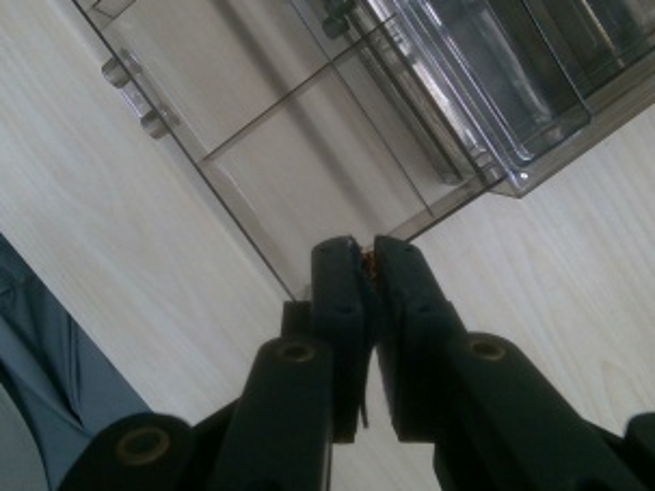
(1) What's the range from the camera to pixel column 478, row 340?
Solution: 0.073 m
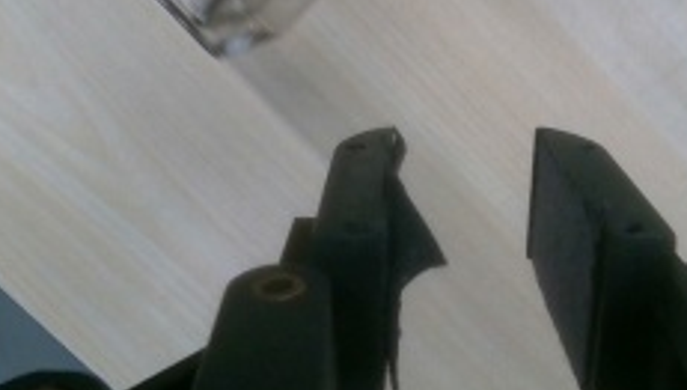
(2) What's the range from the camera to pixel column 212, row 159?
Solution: 0.208 m
